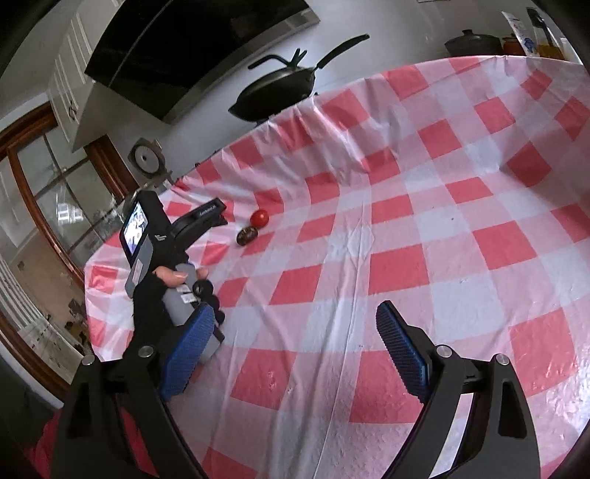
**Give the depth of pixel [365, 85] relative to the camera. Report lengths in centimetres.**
approximately 26.6cm

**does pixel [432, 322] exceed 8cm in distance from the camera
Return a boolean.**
true

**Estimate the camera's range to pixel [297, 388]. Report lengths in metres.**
approximately 0.151m

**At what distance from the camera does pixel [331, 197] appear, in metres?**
approximately 0.394m

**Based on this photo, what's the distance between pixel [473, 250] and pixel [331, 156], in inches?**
approximately 10.5in

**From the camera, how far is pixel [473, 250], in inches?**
approximately 6.4in

